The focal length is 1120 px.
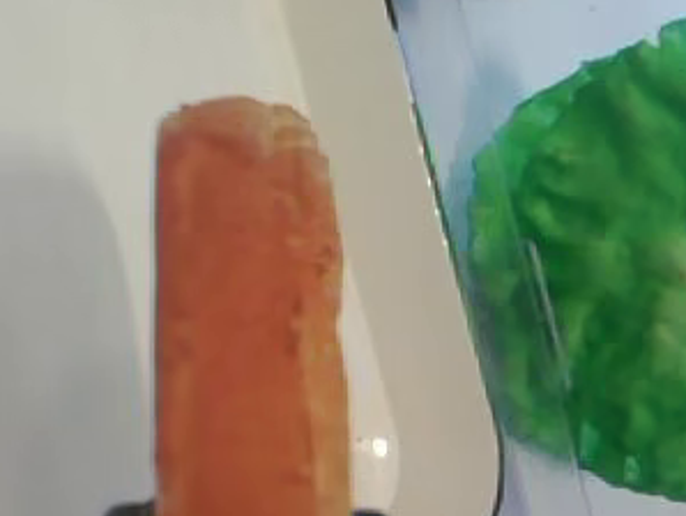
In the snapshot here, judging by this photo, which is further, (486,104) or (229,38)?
(486,104)

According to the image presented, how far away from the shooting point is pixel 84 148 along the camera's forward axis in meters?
0.23

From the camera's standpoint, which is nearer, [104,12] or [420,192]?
[104,12]

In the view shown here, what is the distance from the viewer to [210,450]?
0.09 meters

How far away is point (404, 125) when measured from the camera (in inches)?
10.85

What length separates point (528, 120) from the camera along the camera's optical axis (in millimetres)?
312

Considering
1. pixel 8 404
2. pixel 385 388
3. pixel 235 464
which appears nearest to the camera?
pixel 235 464

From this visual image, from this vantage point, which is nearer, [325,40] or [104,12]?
[104,12]

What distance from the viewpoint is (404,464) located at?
0.29 metres

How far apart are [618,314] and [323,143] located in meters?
0.09

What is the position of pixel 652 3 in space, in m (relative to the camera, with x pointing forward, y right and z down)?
(0.420, 0.110, -0.091)

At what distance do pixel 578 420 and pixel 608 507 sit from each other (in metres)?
0.06

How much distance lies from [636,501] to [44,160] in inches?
9.36

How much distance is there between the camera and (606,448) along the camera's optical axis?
0.32m

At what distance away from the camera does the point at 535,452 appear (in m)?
0.31

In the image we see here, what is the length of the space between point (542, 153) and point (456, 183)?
26 millimetres

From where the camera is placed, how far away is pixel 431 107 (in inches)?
12.77

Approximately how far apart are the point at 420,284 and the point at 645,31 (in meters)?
0.18

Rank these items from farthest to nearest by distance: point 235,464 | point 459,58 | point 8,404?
point 459,58, point 8,404, point 235,464

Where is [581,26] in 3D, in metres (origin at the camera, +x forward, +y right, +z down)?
(0.386, 0.078, -0.076)

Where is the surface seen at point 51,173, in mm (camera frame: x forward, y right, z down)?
(223, -59, -17)

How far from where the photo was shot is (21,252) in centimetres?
21.6

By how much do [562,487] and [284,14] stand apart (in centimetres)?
14.4
